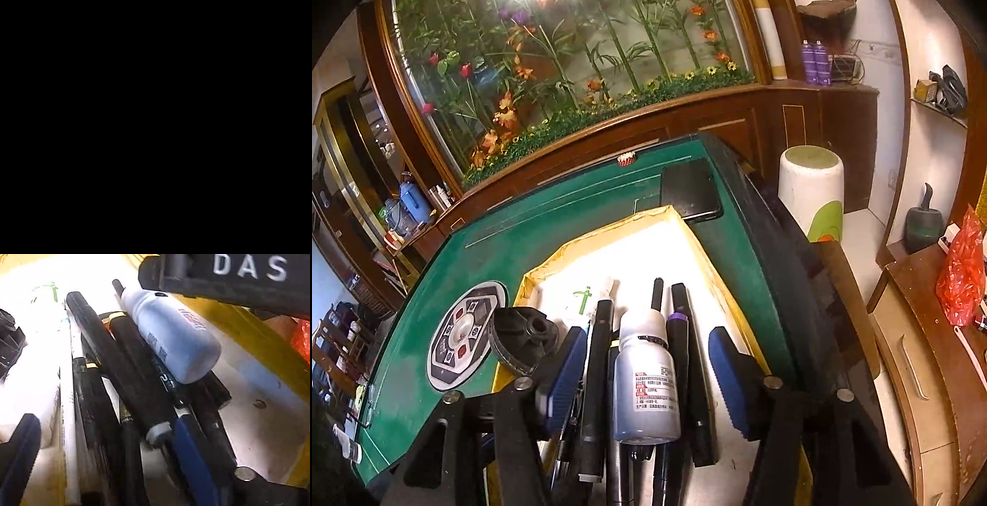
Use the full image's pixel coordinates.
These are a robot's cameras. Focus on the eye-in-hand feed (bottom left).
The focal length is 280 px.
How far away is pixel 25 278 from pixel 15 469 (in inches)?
8.50

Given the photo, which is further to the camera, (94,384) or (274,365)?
(274,365)

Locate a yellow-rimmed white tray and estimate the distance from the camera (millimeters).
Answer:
(259, 324), 194 millimeters

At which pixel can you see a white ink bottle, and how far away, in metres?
[174, 336], 0.161 metres

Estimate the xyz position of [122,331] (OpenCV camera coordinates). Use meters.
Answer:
(-0.022, -0.034, 0.187)

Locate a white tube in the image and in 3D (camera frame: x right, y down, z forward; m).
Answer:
(31, 395), at (-0.068, 0.010, 0.141)

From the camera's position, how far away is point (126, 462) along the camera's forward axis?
0.463 feet

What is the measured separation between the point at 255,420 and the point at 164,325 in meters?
0.100

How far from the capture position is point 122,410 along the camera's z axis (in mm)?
165

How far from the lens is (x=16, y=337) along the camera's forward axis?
7.11 inches

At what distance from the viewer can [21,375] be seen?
15.0 centimetres

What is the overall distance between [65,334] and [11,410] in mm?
82

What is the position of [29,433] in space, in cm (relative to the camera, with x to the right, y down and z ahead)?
(-4.7, 2.2, 9.6)

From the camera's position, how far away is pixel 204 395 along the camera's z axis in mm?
183

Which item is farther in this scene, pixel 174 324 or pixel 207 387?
pixel 207 387

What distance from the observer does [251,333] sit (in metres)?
0.203

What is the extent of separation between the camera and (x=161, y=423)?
0.144m

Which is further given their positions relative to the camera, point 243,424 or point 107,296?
point 107,296

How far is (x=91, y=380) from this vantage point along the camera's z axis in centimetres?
16.9

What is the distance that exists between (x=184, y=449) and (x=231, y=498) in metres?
0.032

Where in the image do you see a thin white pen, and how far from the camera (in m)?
(70, 431), 0.144 m
